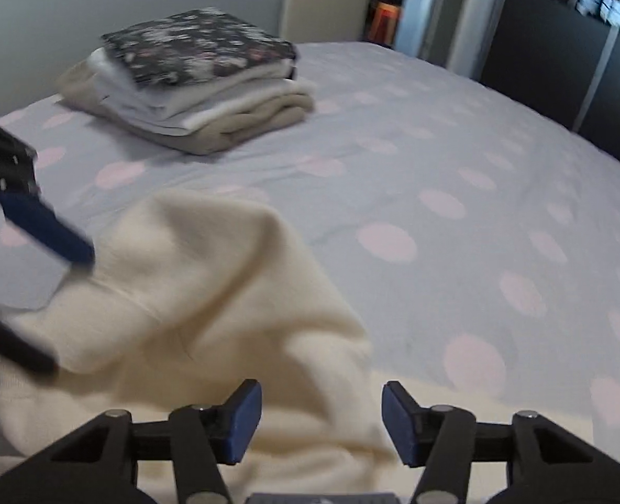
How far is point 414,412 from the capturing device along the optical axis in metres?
0.094

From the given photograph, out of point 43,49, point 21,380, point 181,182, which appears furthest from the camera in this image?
point 43,49

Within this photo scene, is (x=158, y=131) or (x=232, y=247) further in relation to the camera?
(x=158, y=131)

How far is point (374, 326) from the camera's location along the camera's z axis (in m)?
0.360

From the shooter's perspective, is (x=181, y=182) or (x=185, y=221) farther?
(x=181, y=182)

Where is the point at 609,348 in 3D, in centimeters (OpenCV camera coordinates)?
(39.0, 11.4, 38.9)

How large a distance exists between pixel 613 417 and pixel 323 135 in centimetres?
59.9

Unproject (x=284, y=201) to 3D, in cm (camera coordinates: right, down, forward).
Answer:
(-3.2, -6.3, 48.4)

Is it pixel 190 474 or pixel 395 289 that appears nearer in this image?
pixel 190 474

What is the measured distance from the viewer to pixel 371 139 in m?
0.679

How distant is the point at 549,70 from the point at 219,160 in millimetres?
2255

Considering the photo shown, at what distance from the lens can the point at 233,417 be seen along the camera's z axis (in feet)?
0.305

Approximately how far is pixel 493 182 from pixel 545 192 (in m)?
0.147

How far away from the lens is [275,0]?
191.8 centimetres

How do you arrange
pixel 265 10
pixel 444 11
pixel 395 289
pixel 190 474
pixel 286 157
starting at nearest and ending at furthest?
pixel 190 474 < pixel 395 289 < pixel 286 157 < pixel 265 10 < pixel 444 11

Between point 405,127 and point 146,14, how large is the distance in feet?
4.806

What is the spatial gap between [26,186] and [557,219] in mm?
743

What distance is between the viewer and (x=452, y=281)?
0.429 m

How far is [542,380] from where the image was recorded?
0.340m

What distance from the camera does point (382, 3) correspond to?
346.5cm

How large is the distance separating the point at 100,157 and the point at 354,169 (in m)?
0.381

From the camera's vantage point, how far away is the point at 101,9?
129.9cm

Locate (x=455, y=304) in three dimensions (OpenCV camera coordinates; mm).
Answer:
(158, 54, 402)
